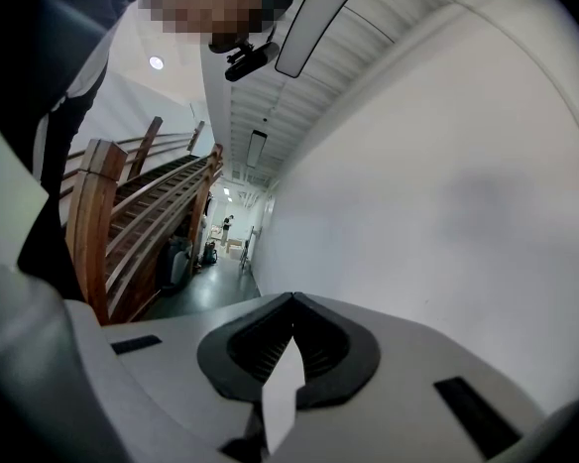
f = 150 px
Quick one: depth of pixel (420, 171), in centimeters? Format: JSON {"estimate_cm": 42.2}
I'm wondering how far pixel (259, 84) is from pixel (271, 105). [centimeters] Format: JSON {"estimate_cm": 32.1}
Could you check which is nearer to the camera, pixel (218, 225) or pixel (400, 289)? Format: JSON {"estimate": "pixel (400, 289)"}
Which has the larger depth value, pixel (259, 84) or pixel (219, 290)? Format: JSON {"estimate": "pixel (219, 290)"}
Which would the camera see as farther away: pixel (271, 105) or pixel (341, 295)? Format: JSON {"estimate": "pixel (271, 105)"}
